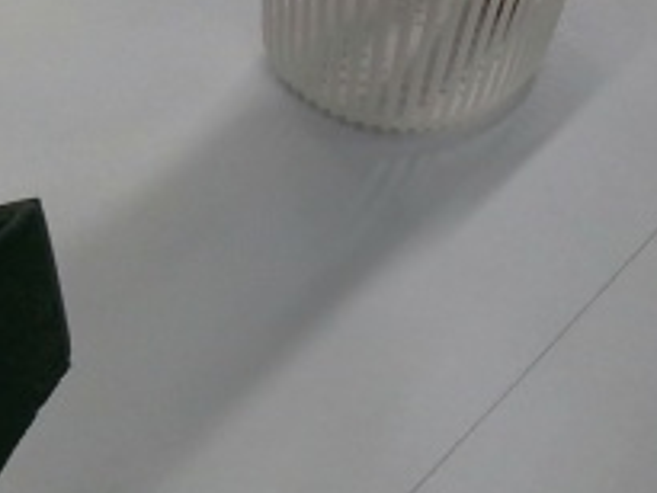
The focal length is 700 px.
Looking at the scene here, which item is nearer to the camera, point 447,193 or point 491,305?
point 491,305

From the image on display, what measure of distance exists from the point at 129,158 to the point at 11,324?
0.603 ft

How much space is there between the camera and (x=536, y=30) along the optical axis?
0.257m

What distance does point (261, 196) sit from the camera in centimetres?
24.9

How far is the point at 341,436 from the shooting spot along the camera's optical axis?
202 millimetres

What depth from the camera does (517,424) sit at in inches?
8.19

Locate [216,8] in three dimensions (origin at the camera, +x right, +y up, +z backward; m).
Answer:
(-0.047, 0.101, -0.306)

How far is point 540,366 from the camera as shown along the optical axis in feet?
0.722

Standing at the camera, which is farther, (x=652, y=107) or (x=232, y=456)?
(x=652, y=107)

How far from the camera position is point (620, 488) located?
0.651 ft

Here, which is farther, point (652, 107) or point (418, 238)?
point (652, 107)

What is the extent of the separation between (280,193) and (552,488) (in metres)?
0.133

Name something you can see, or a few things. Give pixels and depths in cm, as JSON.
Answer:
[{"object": "basket", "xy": [424, 14], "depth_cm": 22.3}]

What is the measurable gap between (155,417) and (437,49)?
0.486 ft

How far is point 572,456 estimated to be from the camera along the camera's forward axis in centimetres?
20.3

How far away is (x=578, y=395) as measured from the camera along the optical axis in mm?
215

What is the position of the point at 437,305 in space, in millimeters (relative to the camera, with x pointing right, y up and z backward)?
(37, -20, -230)

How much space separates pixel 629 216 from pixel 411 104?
9.3 centimetres
